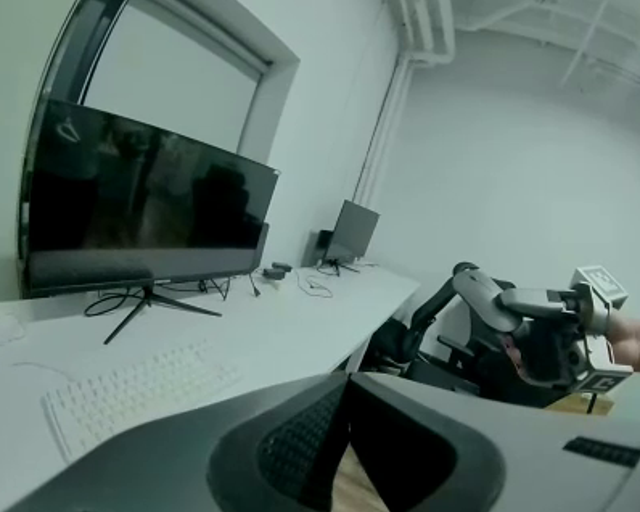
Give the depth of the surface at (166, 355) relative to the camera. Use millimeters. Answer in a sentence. The distance between the lens and the surface at (166, 355) is 473 mm.
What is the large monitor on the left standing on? A white desk
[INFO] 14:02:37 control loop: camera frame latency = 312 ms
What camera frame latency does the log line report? 312 ms
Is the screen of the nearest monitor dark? Yes, its screen is dark.
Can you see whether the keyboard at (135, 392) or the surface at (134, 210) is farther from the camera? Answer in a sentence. Depth comparison of the keyboard at (135, 392) and the surface at (134, 210): the farther is the surface at (134, 210).
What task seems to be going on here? Unclear, perhaps moving around an office
